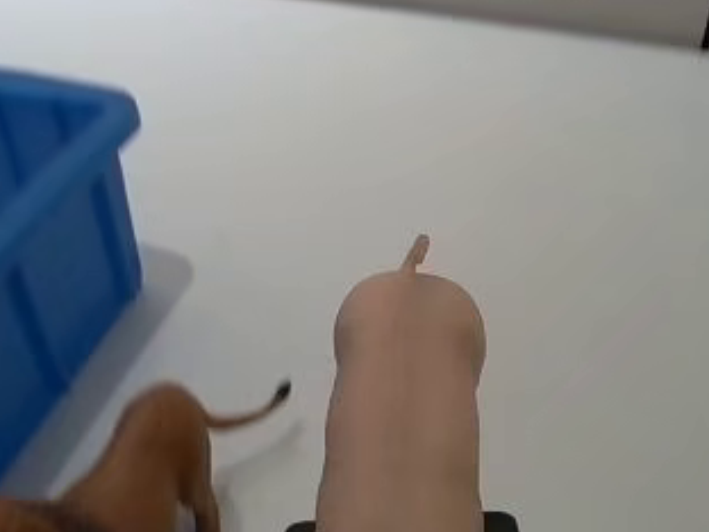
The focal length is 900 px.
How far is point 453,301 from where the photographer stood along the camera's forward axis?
173 millimetres

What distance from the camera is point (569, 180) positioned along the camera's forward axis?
37.2 centimetres

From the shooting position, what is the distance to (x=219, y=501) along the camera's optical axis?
0.25 metres

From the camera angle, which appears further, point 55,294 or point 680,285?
point 680,285

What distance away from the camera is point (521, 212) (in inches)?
14.02

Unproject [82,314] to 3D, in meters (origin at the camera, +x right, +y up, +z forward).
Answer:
(-0.087, -0.016, 0.290)

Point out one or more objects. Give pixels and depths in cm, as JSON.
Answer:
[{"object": "pig", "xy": [403, 421], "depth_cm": 16.0}]

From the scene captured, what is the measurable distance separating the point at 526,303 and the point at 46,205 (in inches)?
6.37

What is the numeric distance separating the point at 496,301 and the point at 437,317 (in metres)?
0.15

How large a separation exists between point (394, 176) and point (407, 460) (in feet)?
0.77

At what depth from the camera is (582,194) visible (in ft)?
1.20

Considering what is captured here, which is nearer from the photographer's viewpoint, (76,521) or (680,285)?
(76,521)

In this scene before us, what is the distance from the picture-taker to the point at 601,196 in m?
0.36

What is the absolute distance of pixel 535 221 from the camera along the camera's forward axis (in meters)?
0.35

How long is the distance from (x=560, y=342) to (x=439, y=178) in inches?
4.12

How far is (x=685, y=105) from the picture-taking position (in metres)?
0.41

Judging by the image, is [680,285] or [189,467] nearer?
[189,467]

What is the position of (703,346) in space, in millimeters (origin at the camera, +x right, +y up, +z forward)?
(116, -27, 294)
